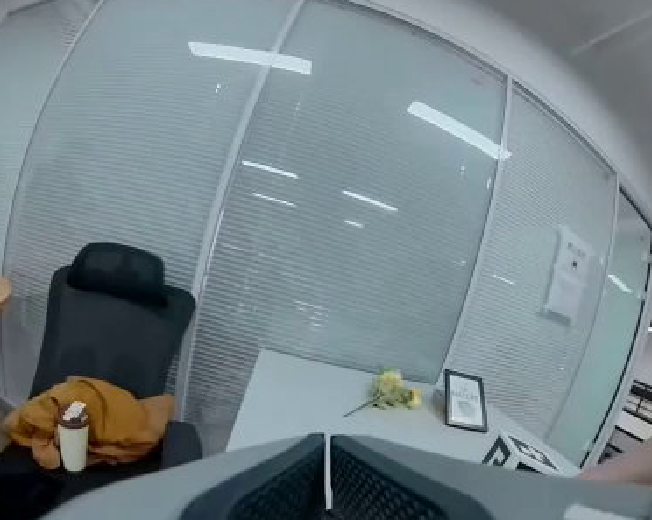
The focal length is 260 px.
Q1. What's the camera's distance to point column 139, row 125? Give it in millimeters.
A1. 934mm.

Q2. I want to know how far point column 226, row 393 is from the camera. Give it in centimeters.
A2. 94.7cm.

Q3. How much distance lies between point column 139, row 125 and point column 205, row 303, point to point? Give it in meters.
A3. 0.803m.

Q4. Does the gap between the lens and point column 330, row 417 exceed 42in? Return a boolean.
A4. False

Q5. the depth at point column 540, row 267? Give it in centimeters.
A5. 115.8cm.

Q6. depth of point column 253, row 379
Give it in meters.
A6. 0.680m.

